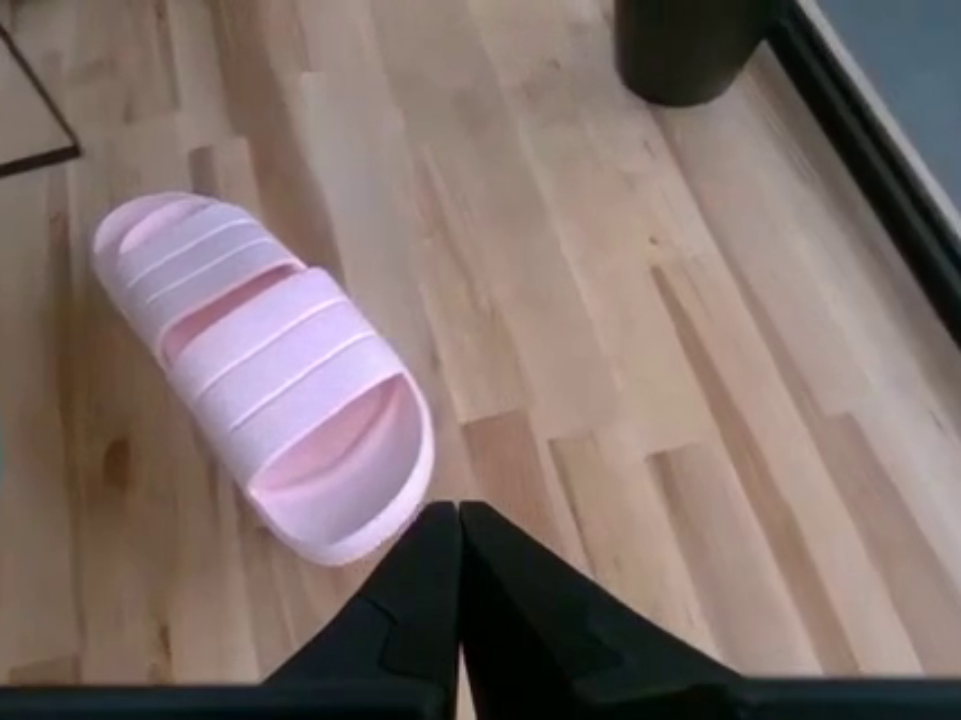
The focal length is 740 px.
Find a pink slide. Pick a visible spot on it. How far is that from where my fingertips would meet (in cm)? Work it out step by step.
Where the fingertips would meet: pixel (467, 532), depth ~ 10.9 cm
Pink slide: pixel (271, 383), depth ~ 33.8 cm
Forward = object depth - fingertip depth = 33.8 - 10.9 = 22.9 cm
Right of the fingertips ~ -6.8 cm
Down from the fingertips ~ -3.0 cm
Distance = sqrt(forward**2 + right**2 + down**2) = sqrt(22.9**2 + (-6.8)**2 + (-3.0)**2) = 24.1 cm
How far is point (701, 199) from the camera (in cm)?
46.7
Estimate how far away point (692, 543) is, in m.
0.380
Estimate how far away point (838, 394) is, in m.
0.404
